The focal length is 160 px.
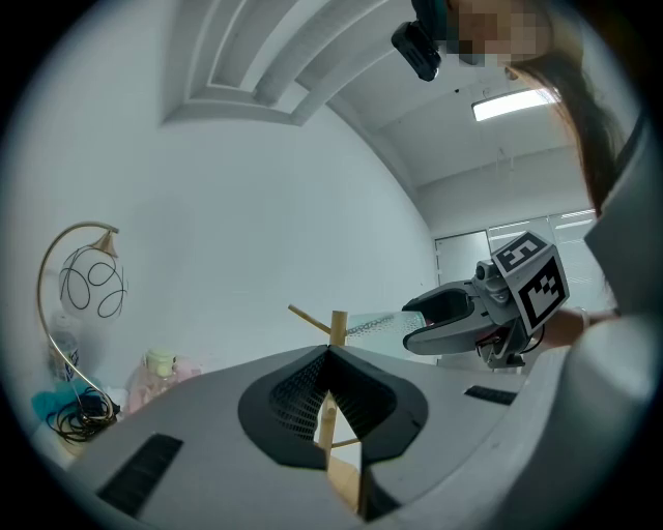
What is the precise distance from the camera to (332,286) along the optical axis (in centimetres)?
70.1

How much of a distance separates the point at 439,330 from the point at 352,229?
0.784 m

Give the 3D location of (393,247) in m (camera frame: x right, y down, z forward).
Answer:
(0.494, -0.140, 1.215)

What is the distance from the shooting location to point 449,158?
6.355 feet

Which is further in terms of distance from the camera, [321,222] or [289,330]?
[321,222]

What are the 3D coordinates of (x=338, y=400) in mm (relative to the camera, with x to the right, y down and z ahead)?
(4, 91, 85)

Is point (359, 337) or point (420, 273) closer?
point (359, 337)

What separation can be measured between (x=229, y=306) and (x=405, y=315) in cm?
46.0

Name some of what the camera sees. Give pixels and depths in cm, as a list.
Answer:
- stem (337, 322): 19.1 cm

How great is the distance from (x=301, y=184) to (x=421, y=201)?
9.473 feet

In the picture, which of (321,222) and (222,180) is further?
(321,222)

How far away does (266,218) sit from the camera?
20.72 inches

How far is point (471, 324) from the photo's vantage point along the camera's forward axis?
0.115 meters

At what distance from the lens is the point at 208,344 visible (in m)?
0.347

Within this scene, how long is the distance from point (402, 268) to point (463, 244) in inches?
71.14

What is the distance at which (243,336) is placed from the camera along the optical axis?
42.2 cm

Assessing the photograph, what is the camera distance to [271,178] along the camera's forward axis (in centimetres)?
55.3

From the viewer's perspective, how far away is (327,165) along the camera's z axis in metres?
0.799
